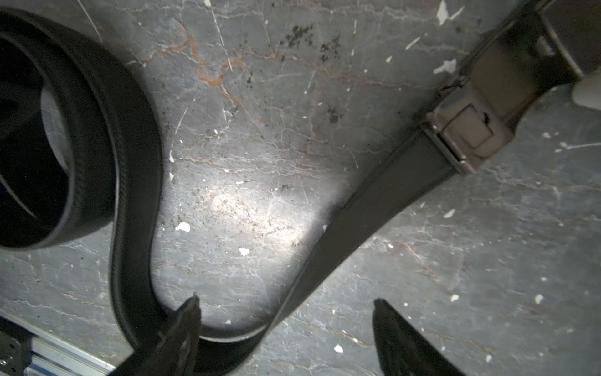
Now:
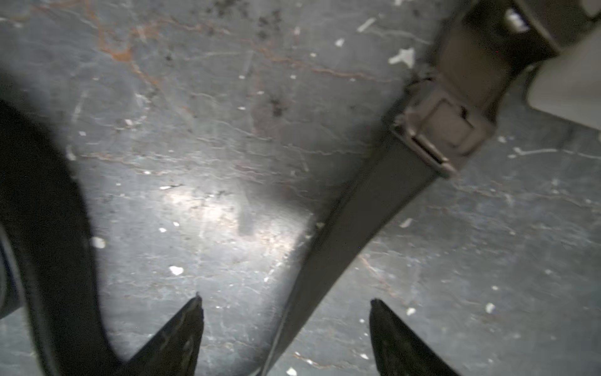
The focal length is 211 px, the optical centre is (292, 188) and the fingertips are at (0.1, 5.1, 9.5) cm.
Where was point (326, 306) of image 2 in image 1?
[372, 289]
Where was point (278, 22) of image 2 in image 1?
[337, 47]
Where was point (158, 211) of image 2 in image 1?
[233, 201]
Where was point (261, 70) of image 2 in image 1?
[322, 86]
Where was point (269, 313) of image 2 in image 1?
[320, 292]
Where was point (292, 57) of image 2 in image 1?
[348, 74]
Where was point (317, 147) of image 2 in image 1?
[366, 147]
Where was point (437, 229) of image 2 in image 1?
[481, 220]
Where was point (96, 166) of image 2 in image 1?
[189, 166]
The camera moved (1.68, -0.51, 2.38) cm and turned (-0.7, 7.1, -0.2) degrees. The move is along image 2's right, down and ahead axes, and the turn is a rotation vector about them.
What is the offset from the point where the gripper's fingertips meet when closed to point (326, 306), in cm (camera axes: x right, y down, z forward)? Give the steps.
In image 1: (372, 289)
Lens distortion: small
Without the rotation = (372, 289) rotated by (0.7, -7.1, 0.2) degrees = (343, 282)
Parallax in y = 282 - 306 = -24 px
Pixels from centre = 282 - 188 = 94 px
Depth = (focal length · move down - pixels from centre · move ahead) / parallax = (211 · (-0.51) - 94 · 2.38) / (-24) = (-107.61 - 223.72) / (-24) = -331.33 / (-24) = 13.8 cm
Right of the camera ≈ 2.3 cm
Down from the camera ≈ 7.2 cm
From the fingertips = (right, down, depth) - fingertips = (2.3, 7.2, 13.8) - (0.1, 5.1, 9.5) = (2.2, 2.1, 4.3) cm
Is that point where the fingertips would close? no
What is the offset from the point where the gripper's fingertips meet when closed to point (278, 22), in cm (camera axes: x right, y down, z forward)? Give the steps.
In image 1: (337, 47)
Lens distortion: small
Without the rotation = (337, 47) rotated by (0.7, -7.1, 0.2) degrees = (311, 46)
Parallax in x = 311 - 278 = 33 px
Pixels from centre = 311 - 292 = 19 px
Depth = (focal length · move right - pixels from centre · move ahead) / parallax = (211 · 1.68 - 19 · 2.38) / 33 = (354.48 - 45.22) / 33 = 309.26 / 33 = 9.4 cm
Right of the camera ≈ -0.6 cm
Down from the camera ≈ -6.9 cm
From the fingertips = (right, down, depth) - fingertips = (-0.6, -6.9, 9.4) - (0.1, 5.1, 9.5) = (-0.7, -12.0, -0.1) cm
Is that point where the fingertips would close? no
